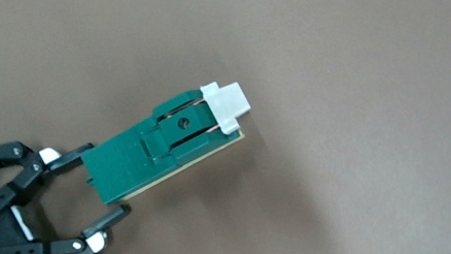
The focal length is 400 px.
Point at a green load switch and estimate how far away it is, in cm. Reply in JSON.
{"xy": [191, 127], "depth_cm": 28.3}
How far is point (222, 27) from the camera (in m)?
0.33
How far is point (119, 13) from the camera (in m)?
0.34
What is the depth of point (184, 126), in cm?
28.9
